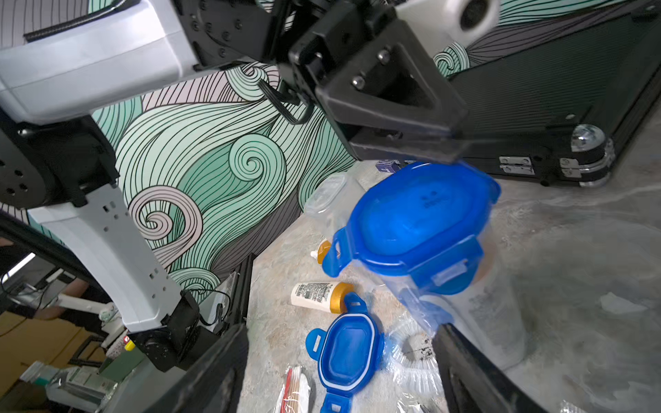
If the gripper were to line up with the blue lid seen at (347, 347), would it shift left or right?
right

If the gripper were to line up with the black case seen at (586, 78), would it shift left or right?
right

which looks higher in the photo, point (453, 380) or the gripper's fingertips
the gripper's fingertips

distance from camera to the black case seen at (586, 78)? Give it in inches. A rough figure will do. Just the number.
10

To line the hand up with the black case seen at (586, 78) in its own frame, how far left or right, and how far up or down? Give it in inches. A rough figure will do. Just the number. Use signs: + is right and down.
(10, -4)

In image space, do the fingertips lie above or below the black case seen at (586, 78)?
below

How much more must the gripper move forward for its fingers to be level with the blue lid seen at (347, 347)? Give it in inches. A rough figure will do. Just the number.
4

